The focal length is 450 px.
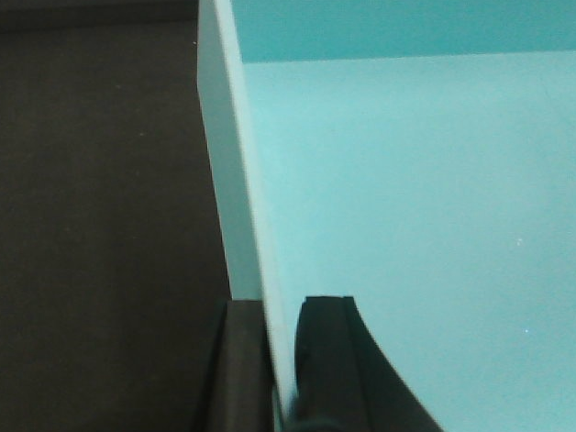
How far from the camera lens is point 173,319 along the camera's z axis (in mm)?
495

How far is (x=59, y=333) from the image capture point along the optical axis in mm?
471

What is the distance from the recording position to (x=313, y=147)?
225mm

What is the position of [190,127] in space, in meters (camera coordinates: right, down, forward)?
(-0.151, -0.137, 0.692)

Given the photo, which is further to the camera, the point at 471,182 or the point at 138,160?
the point at 138,160

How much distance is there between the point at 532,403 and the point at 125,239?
1.504 feet

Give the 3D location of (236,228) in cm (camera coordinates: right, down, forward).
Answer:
(-1.9, 0.5, 16.8)

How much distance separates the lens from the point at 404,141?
0.773 feet

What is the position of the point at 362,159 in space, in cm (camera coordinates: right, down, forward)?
(3.7, -2.9, 22.8)

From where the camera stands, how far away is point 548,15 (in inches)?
9.87

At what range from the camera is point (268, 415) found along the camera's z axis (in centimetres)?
8.6

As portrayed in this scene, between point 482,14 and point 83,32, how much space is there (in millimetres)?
641

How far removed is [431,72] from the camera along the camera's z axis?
250mm

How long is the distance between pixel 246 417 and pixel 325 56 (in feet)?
0.626

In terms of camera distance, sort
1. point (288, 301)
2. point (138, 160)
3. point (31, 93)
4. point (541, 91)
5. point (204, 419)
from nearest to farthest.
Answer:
point (204, 419) < point (288, 301) < point (541, 91) < point (138, 160) < point (31, 93)

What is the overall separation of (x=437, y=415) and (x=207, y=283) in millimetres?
357

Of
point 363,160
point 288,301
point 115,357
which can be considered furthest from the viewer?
point 115,357

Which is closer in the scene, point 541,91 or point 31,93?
point 541,91

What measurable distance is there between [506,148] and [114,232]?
0.455m

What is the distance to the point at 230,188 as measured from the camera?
0.164m

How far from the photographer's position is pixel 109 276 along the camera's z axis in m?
0.518

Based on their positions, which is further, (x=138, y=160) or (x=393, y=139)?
(x=138, y=160)

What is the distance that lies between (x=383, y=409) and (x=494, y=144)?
0.207 meters
